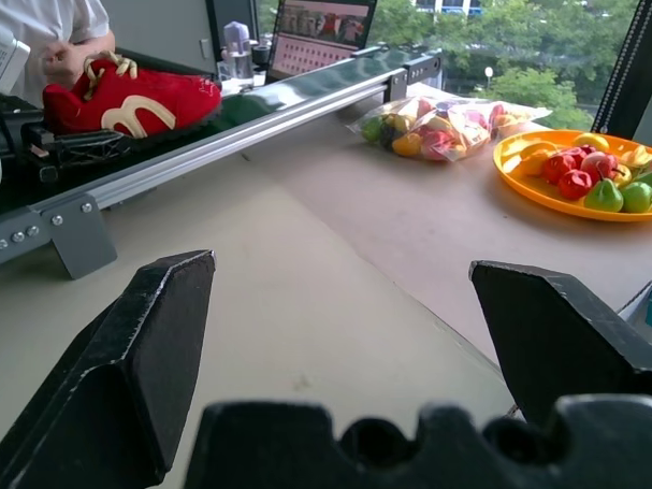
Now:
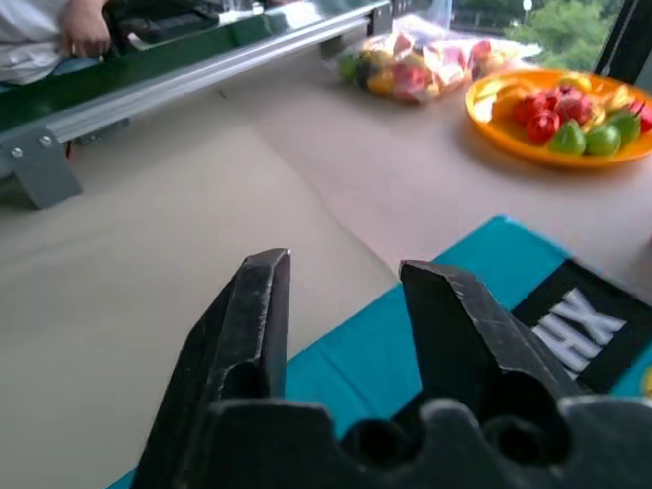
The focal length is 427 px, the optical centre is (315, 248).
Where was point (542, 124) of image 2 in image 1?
[576, 180]
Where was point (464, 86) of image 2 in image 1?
[485, 146]
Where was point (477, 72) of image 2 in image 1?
[495, 133]
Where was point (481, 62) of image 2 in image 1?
[499, 124]
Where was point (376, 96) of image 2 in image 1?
[402, 156]
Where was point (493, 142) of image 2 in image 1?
[528, 199]
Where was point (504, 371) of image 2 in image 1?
on the gripper
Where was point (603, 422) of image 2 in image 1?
on the gripper
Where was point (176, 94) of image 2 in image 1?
[216, 157]
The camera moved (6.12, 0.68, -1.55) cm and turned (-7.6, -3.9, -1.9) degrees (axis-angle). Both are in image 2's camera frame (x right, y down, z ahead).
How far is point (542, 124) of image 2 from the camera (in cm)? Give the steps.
Same point in image 1: (576, 180)
Lens distortion: small
Corrected for the turn = (576, 180) rotated by (7.6, 3.9, 1.9) degrees = (630, 126)
Parallax in x = 630 - 542 = 88 px
Pixels from centre = 630 - 315 = 315 px
Depth = (focal length × move right - pixels from centre × move ahead) / parallax = (427 × 6.12 - 315 × (-1.55)) / 88 = (2613.24 - (-488.25)) / 88 = 3101.49 / 88 = 35.2 cm
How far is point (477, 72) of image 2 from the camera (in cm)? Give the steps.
Same point in image 1: (495, 133)
Lens distortion: small
Corrected for the turn = (495, 133) rotated by (7.6, 3.9, 1.9) degrees = (545, 72)
Parallax in x = 545 - 477 = 68 px
Pixels from centre = 545 - 315 = 230 px
Depth = (focal length × move right - pixels from centre × move ahead) / parallax = (427 × 6.12 - 230 × (-1.55)) / 68 = (2613.24 - (-356.5)) / 68 = 2969.74 / 68 = 43.7 cm
